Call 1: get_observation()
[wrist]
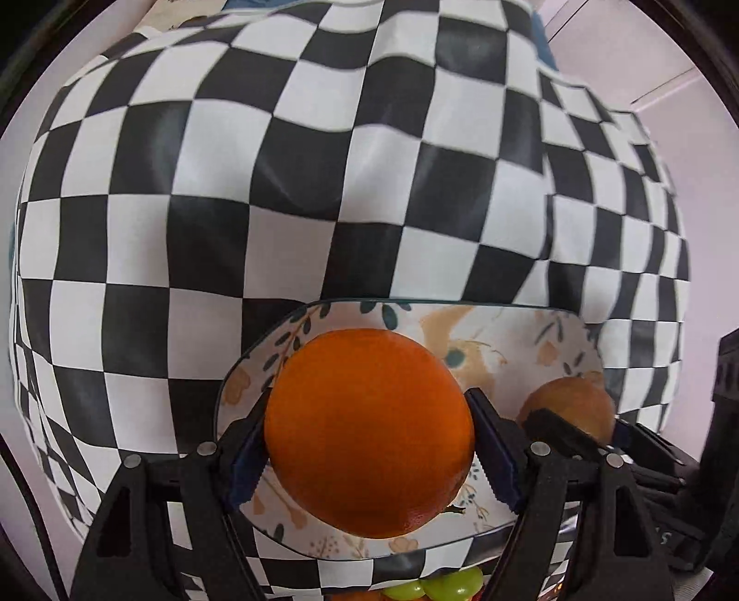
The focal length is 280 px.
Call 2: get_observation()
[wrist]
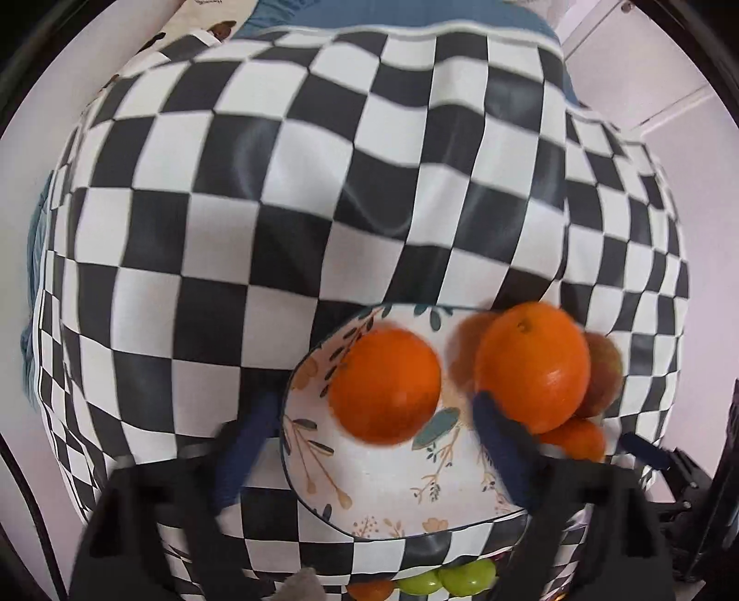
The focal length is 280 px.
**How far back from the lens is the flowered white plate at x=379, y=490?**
0.162 meters

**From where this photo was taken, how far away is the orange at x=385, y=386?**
0.130 meters

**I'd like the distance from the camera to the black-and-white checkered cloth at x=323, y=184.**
0.127 meters

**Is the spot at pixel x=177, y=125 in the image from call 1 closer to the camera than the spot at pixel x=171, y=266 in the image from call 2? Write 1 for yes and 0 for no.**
1

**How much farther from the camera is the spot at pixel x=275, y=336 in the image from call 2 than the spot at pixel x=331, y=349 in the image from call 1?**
0.051 meters

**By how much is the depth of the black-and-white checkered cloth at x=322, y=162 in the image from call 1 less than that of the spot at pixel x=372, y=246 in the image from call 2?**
0.029 meters

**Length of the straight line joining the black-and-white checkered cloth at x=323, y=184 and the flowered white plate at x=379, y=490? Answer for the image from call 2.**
0.186 meters

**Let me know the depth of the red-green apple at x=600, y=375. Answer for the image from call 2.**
0.146 meters

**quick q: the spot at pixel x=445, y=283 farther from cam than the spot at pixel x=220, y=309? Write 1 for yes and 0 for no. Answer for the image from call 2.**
1

